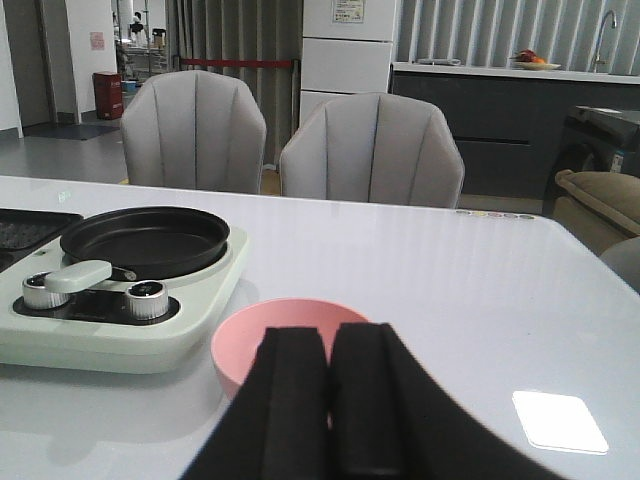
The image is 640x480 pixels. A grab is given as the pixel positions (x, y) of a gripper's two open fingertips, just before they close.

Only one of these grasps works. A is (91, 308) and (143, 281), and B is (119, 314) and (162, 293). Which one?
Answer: B

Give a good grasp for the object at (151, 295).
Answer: [[109, 310], [182, 301]]

